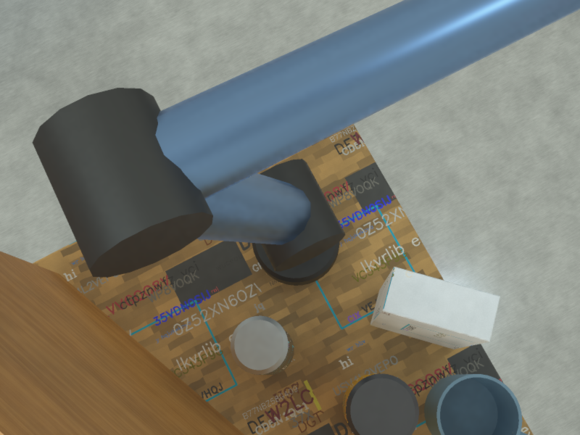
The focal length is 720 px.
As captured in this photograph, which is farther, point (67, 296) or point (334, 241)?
point (67, 296)

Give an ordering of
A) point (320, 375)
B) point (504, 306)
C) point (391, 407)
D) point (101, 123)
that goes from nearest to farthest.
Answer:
point (101, 123) → point (391, 407) → point (320, 375) → point (504, 306)

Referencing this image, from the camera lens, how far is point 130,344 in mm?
738

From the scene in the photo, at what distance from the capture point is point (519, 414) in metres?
0.670

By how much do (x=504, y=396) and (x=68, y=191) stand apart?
1.640 feet

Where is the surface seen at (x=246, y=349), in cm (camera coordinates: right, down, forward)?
(-3.9, 11.9, 64.9)

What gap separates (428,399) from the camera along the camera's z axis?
0.746 meters

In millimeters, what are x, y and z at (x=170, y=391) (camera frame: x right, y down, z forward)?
(-111, 162, 665)

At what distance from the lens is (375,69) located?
420 mm

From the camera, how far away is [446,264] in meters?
1.700

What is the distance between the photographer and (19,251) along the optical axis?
69.18 inches

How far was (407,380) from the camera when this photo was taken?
0.766 meters

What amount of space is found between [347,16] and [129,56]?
57.5 centimetres

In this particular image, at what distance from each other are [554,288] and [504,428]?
1048 millimetres

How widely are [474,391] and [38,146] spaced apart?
54.5 centimetres

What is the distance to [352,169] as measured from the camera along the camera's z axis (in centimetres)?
82.0

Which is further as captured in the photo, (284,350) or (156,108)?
(284,350)
